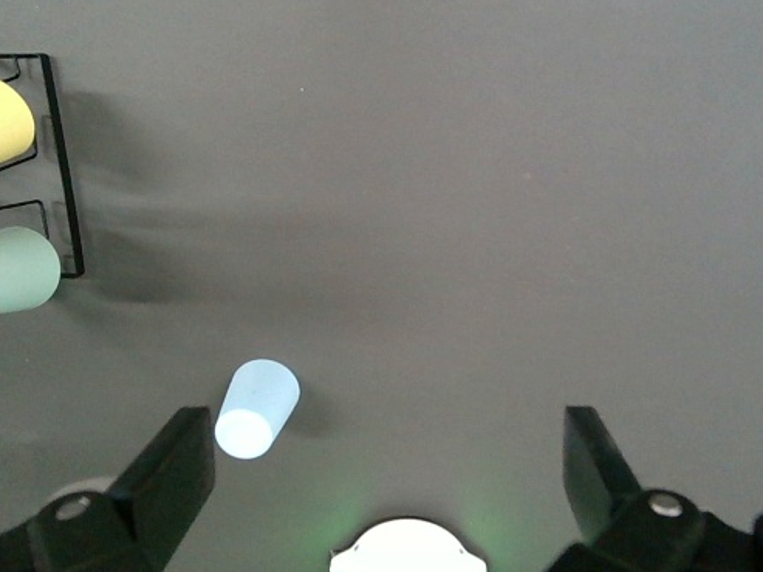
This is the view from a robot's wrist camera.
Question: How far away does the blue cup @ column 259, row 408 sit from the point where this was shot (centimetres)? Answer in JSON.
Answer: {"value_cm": 58.6}

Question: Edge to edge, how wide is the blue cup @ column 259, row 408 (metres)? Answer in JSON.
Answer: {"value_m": 0.068}

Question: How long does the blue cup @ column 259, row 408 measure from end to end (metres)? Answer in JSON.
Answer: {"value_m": 0.106}

